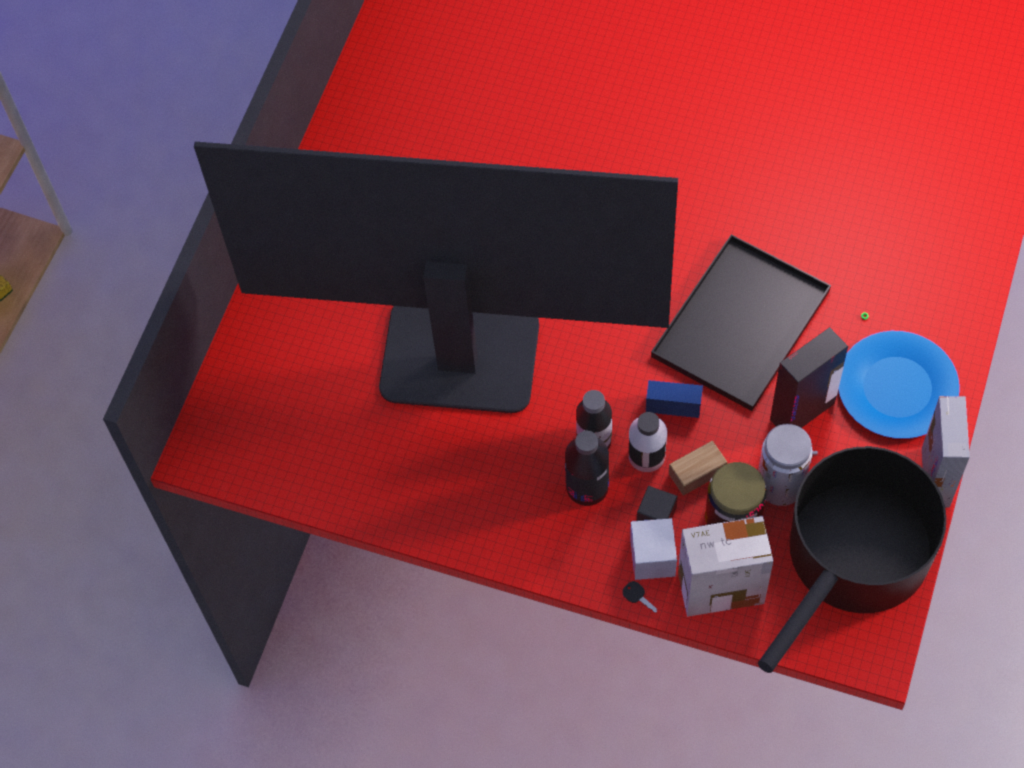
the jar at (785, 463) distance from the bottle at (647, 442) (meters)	0.2
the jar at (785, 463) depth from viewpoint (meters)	2.7
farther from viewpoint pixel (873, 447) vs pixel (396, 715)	pixel (396, 715)
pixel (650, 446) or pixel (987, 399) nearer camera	pixel (650, 446)
